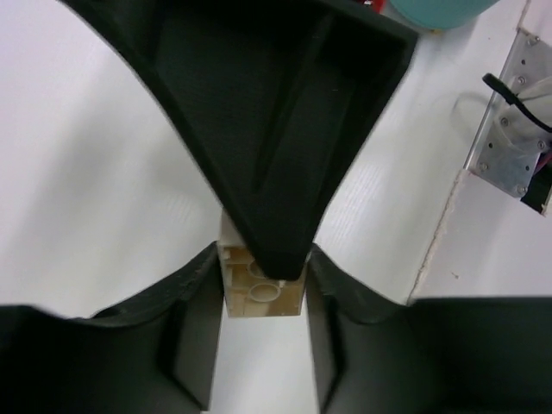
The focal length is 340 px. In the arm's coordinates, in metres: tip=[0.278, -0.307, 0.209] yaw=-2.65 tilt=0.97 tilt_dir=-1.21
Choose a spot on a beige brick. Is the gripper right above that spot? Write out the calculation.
Beige brick: at (258, 297)
Going straight down, the gripper lands at: (264, 249)
Gap right in the picture ≈ -0.004 m
Gap up in the picture ≈ -0.020 m
Picture right, in the arm's axes = (cos(yaw), sin(yaw)) = (cos(-2.65), sin(-2.65)) = (-0.882, -0.472)
Picture up, in the arm's axes = (-sin(yaw), cos(yaw)) = (0.472, -0.882)
Move = gap right · picture right + gap up · picture up = -0.004 · (-0.882, -0.472) + (-0.020) · (0.472, -0.882) = (-0.006, 0.020) m
Goal = tip + move = (0.278, -0.307) + (-0.006, 0.020) = (0.272, -0.287) m
Length of the move = √((-0.006)² + 0.020²) = 0.021 m
Lined up (within 0.02 m)? 0.021 ≥ 0.02, so no
